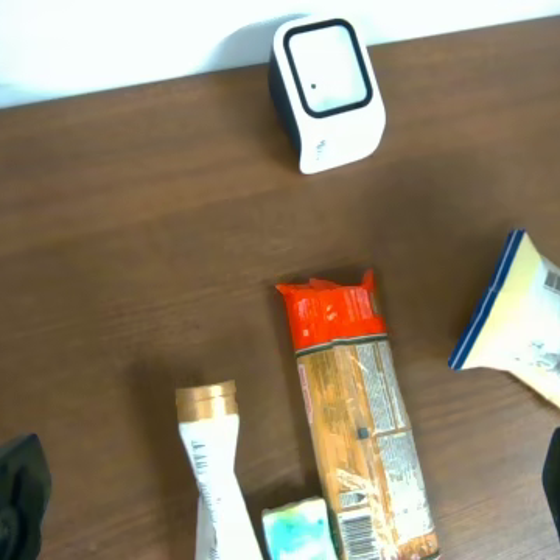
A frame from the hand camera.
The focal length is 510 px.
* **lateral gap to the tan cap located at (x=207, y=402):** Left: 7.2 centimetres
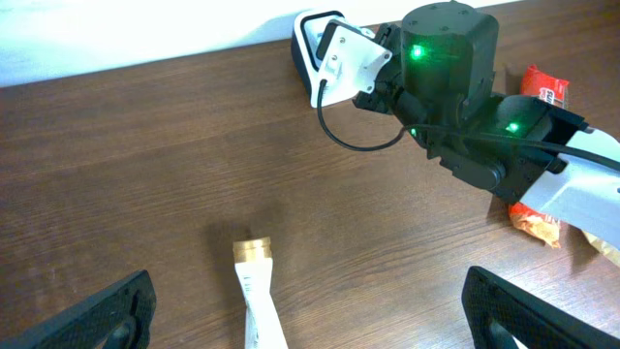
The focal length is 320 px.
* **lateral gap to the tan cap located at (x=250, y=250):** Left: 7.5 centimetres
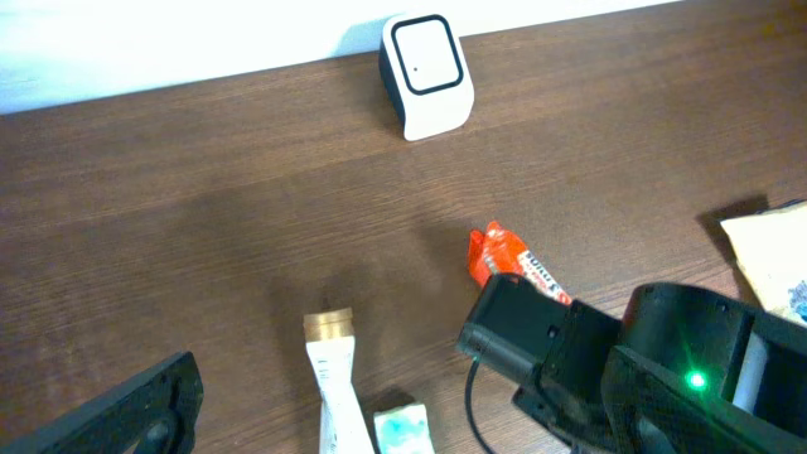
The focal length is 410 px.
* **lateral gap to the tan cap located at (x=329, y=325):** Left: 7.2 centimetres
